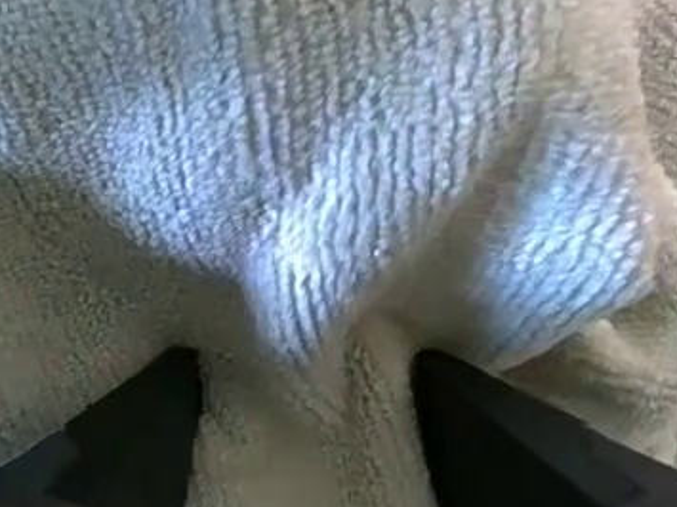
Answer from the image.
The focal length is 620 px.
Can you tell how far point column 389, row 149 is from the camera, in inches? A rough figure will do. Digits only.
3
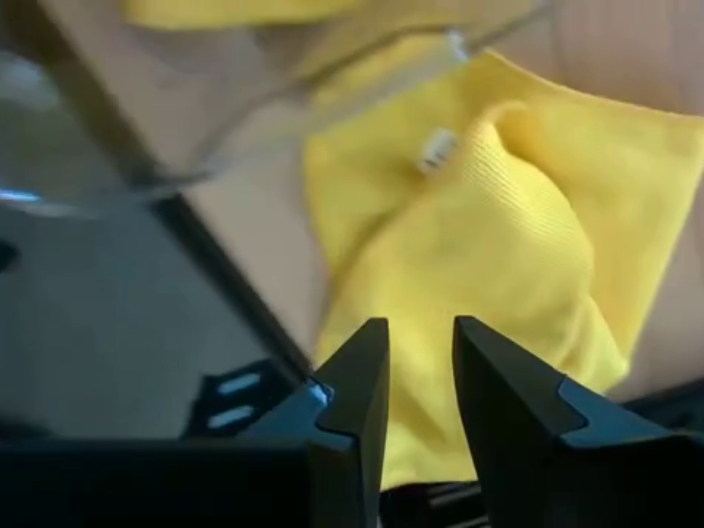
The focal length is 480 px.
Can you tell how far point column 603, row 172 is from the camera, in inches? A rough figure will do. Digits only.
8
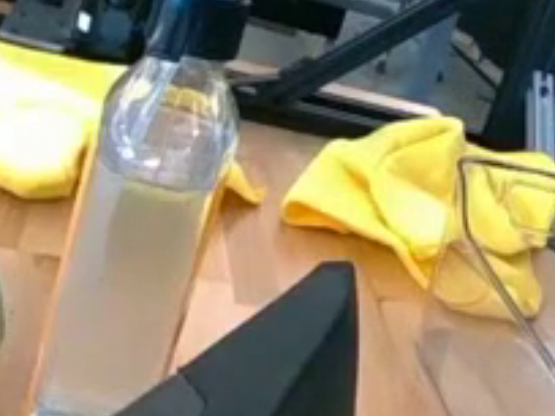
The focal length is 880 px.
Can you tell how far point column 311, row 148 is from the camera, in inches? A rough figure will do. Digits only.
30
